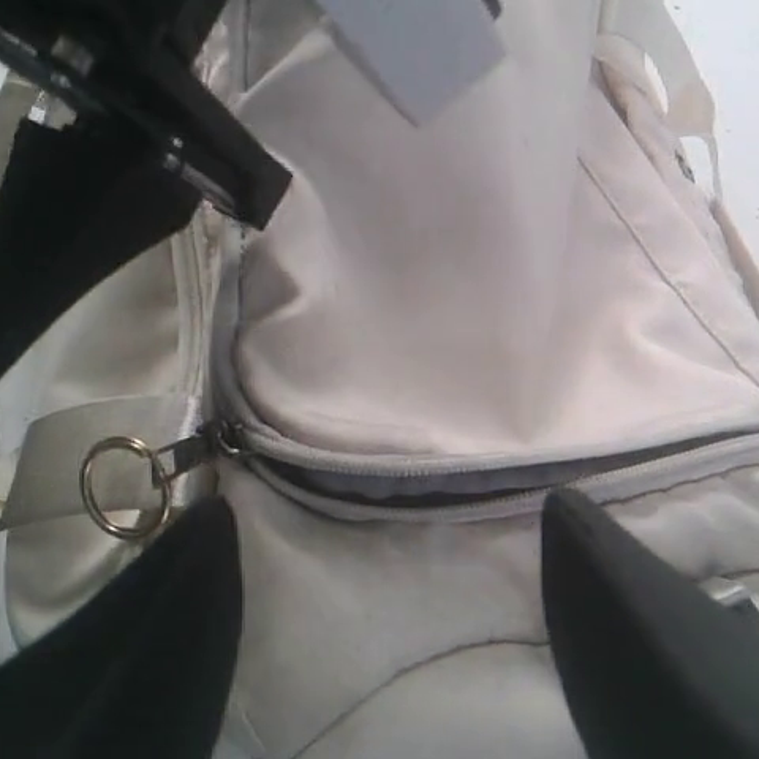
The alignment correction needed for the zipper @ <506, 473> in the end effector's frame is 4.4cm right and 6.0cm down.
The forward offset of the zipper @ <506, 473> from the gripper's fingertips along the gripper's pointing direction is 13.4cm.
